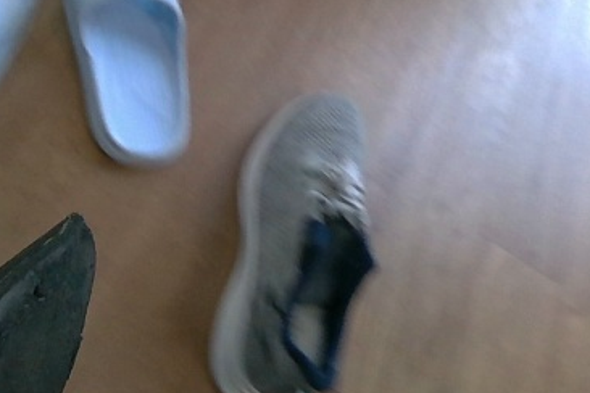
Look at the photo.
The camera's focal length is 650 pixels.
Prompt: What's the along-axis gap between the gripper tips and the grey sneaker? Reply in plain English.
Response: Still 0.265 m.

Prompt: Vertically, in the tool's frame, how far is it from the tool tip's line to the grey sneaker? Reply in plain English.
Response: I'd say 0.258 m down.

